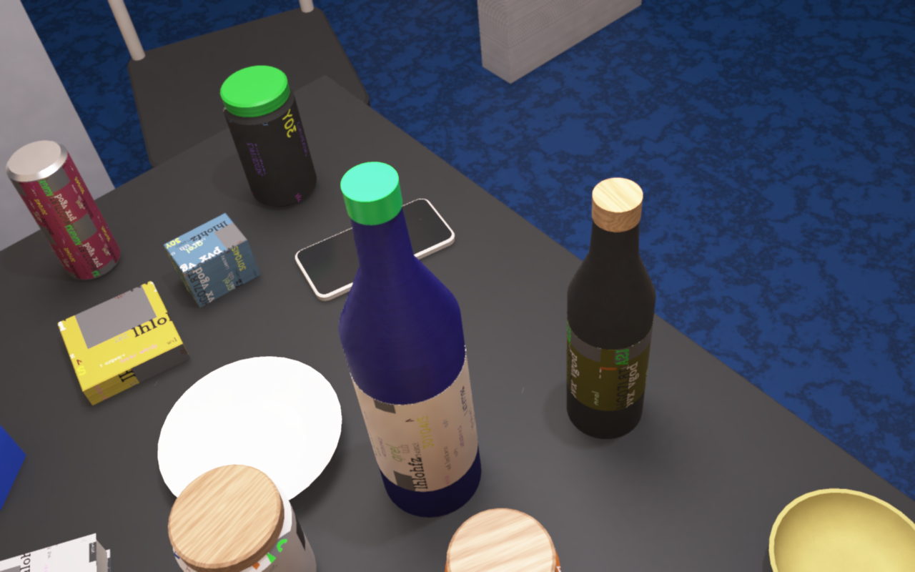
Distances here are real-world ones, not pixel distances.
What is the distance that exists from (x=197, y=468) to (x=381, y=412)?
0.215 metres

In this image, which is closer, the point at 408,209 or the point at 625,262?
the point at 625,262

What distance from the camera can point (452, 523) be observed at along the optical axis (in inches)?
26.13

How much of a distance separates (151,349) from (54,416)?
97 millimetres

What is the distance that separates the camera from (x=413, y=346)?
52.4 centimetres

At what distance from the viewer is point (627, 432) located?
0.699 meters

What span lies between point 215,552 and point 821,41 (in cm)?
244.3

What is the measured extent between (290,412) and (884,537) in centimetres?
45.1

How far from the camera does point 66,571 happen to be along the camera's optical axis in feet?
2.085

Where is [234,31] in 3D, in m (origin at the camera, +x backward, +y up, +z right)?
(-1.974, 0.557, -0.490)

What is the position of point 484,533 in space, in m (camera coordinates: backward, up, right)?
(-0.527, -0.145, 0.016)

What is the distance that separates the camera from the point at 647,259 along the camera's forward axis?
2044mm

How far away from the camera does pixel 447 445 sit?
23.74 inches

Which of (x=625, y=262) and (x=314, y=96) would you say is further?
(x=314, y=96)

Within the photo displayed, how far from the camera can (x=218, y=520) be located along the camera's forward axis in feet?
1.858

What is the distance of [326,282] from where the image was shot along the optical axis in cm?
82.3

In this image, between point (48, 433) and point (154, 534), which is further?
point (48, 433)
